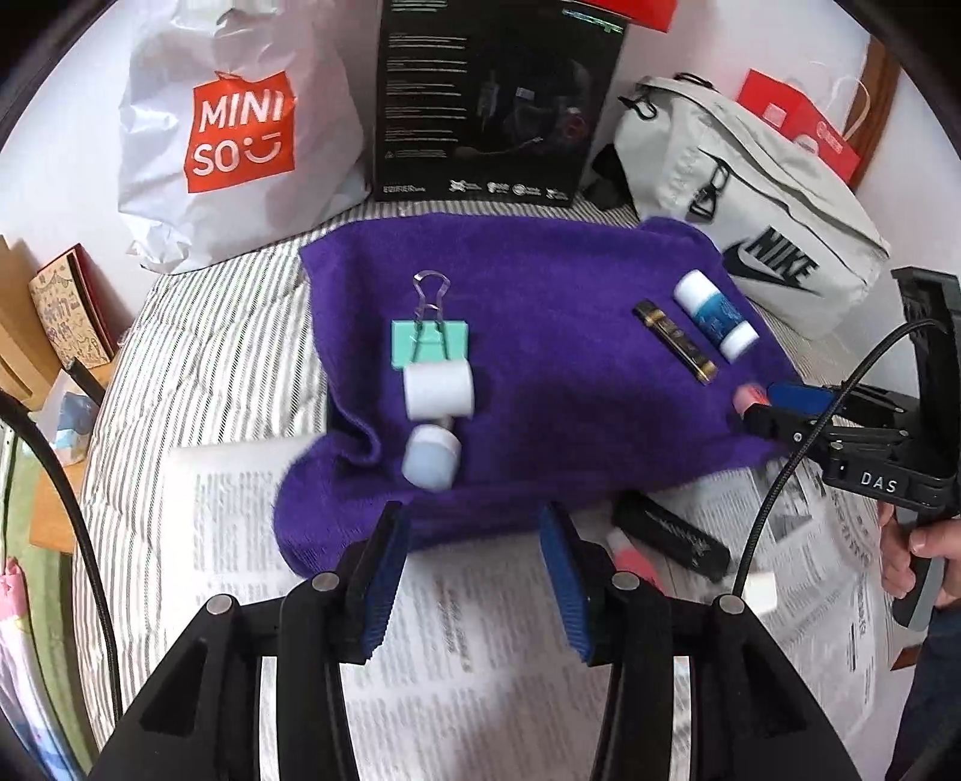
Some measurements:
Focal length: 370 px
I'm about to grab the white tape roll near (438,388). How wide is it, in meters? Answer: Around 0.033 meters, I'd say.
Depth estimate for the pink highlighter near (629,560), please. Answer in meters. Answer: That's 0.160 meters.
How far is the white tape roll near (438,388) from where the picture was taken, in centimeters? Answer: 17.3 centimeters.
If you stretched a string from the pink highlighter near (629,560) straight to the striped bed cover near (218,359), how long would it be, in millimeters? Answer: They're about 273 millimeters apart.
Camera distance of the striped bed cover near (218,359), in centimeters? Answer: Approximately 20.2 centimeters.
